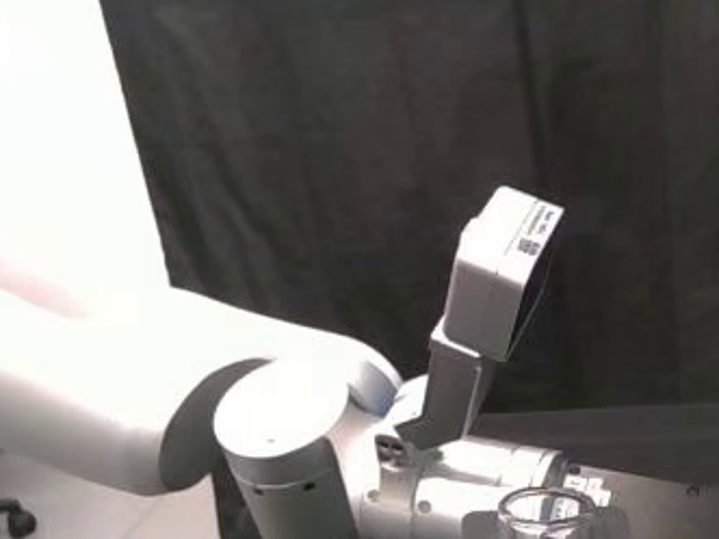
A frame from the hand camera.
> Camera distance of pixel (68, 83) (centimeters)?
205.3
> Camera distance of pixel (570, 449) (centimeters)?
63.9
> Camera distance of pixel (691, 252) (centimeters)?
105.4
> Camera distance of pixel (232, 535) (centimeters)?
61.1
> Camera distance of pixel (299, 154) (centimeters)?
131.4
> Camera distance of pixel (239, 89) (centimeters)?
132.7
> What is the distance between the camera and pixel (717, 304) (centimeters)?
103.8
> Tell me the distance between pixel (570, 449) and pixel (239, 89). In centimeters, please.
87.1
